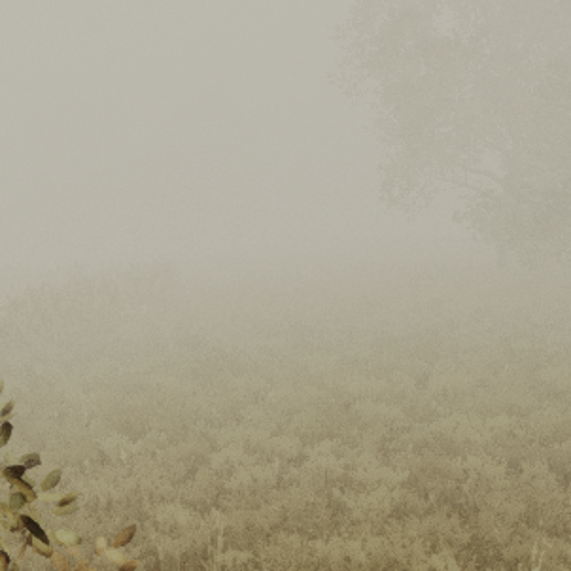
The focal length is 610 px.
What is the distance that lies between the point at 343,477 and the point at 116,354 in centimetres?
773

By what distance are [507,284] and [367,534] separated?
2164cm

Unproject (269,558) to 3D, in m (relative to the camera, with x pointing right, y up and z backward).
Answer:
(-0.16, -2.61, -5.52)

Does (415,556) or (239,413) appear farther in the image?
(239,413)

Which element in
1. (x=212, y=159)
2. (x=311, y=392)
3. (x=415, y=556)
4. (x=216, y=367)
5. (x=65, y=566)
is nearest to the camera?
(x=65, y=566)

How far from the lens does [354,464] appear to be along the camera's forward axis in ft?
25.3

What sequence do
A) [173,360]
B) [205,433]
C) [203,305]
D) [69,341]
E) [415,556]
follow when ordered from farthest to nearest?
[203,305], [69,341], [173,360], [205,433], [415,556]

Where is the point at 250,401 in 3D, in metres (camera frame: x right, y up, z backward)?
(-0.70, -2.22, -11.22)

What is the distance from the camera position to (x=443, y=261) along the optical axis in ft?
110

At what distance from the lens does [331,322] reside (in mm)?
16577

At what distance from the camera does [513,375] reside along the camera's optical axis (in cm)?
1128

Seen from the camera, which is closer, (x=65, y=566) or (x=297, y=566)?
(x=65, y=566)

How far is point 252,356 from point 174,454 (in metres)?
6.19

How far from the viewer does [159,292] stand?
22.8 m

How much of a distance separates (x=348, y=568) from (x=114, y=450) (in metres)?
4.03

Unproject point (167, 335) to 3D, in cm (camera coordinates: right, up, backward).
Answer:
(-335, -144, -1654)

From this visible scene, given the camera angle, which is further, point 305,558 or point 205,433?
point 205,433

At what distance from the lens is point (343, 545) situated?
17.2 feet

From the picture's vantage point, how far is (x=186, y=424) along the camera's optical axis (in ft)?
32.2

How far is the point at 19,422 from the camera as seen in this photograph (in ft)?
31.0
